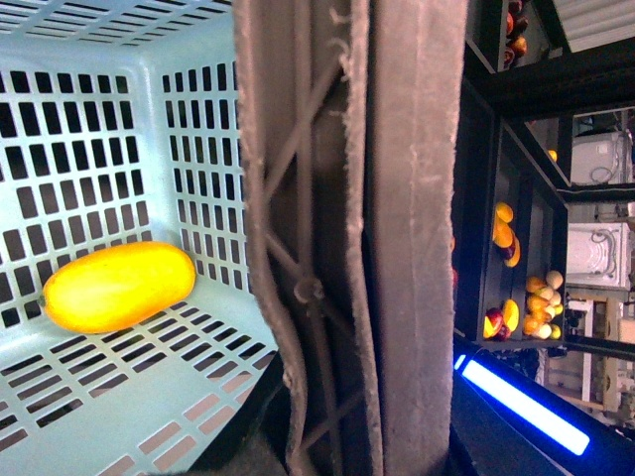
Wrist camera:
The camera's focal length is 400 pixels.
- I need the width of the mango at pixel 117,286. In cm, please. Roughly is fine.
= 6
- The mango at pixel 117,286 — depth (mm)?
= 283
